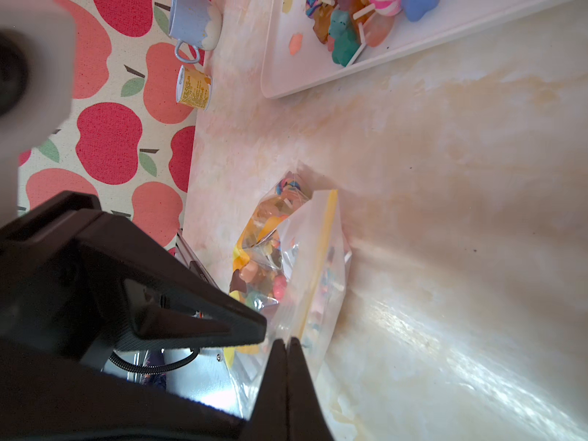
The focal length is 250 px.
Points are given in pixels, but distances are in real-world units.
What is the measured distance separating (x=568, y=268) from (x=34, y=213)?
0.700 ft

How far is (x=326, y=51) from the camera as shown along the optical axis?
23.3cm

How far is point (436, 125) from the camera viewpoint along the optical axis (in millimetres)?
151

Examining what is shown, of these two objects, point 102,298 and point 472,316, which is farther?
point 472,316

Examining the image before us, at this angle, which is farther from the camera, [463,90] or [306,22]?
[306,22]

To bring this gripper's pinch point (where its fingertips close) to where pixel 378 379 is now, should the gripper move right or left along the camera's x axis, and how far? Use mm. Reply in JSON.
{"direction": "right", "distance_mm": 60}

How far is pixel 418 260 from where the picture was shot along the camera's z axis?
155 mm

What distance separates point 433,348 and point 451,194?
8.2cm

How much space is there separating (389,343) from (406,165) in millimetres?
109

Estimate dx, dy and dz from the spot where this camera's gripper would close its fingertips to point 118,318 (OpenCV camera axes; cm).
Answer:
(-7.1, -0.9, 0.7)

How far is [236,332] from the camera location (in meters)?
0.107

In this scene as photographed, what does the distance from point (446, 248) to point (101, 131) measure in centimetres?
73.8

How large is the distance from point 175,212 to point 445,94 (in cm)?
72.3

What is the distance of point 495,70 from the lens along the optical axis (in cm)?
13.0

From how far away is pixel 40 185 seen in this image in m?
0.539

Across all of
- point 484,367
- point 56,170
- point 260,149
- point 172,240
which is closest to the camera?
point 484,367

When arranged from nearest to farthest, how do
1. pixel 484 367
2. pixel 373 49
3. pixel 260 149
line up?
pixel 484 367 → pixel 373 49 → pixel 260 149

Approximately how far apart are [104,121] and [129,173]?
0.408 ft

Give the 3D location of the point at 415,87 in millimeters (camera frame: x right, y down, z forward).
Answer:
(79, -81, 163)

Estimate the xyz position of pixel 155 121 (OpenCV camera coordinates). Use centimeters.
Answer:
(-36.9, -24.7, 63.5)

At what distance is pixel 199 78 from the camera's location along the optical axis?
0.525m

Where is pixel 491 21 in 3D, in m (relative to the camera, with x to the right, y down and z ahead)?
(0.101, -0.096, 0.129)

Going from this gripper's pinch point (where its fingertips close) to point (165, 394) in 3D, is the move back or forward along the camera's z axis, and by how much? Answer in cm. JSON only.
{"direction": "back", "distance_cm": 4.0}

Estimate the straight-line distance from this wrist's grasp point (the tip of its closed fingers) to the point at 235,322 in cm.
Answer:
2.3

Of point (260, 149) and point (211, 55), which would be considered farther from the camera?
point (211, 55)

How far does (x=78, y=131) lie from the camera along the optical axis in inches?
21.77

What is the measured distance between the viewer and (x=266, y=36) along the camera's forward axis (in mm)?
343
